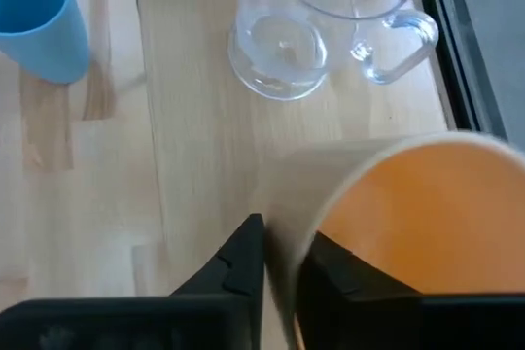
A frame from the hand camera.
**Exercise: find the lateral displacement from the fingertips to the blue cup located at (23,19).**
About 0.208 meters left, I think.

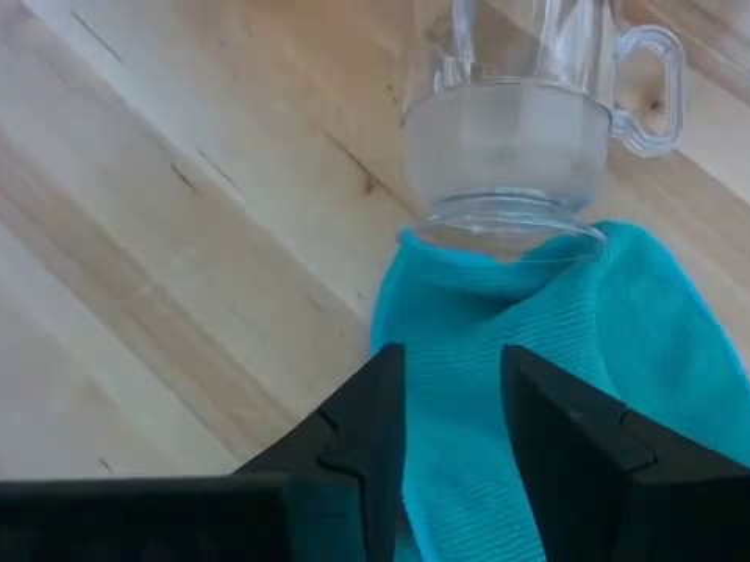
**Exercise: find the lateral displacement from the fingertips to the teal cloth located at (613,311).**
About 0.061 meters right, I think.

